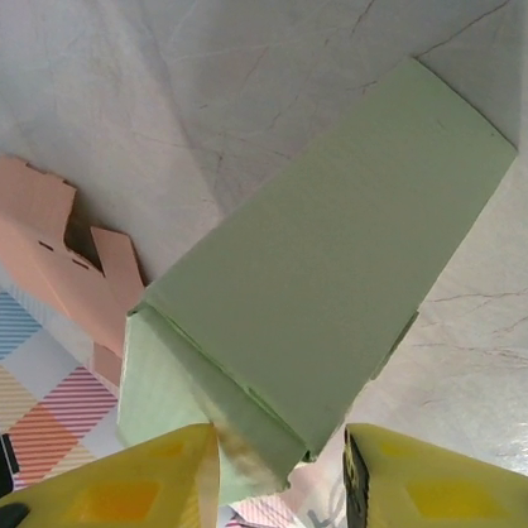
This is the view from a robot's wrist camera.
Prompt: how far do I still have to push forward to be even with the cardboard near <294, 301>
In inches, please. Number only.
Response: 0.4

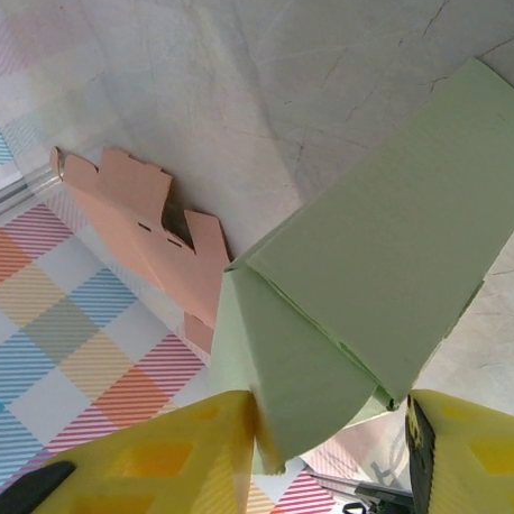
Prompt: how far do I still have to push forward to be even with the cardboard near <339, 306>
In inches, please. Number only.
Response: 0.2

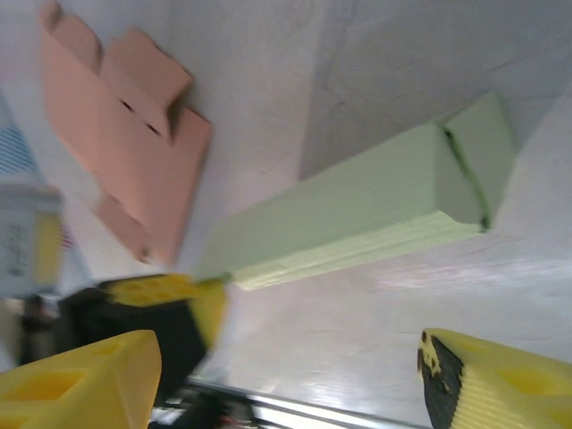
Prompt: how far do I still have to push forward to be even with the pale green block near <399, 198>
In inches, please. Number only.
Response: 1.9

